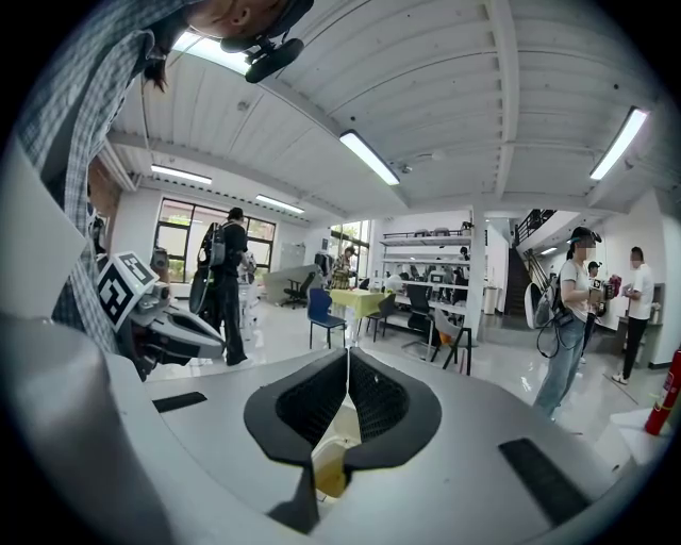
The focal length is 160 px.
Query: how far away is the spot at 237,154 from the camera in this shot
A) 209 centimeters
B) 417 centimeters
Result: A)
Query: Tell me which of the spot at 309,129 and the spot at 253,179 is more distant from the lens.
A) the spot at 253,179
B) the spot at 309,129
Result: A)
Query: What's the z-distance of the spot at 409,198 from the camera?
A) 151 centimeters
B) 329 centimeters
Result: B)
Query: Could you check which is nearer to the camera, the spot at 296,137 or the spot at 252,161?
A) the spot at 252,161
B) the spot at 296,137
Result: B)
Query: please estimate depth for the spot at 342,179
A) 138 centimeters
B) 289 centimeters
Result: B)
